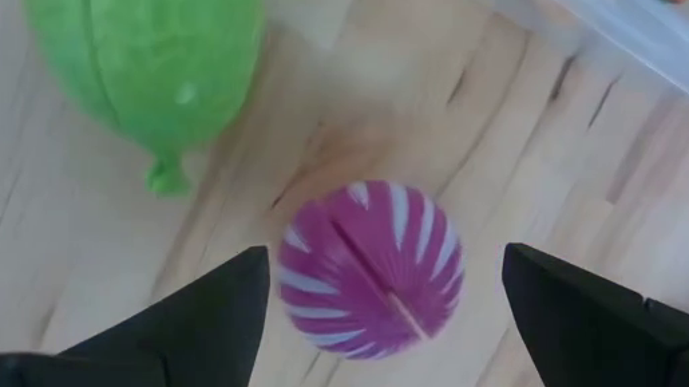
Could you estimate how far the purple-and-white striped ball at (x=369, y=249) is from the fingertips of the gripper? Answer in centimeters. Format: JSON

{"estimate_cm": 0.5}

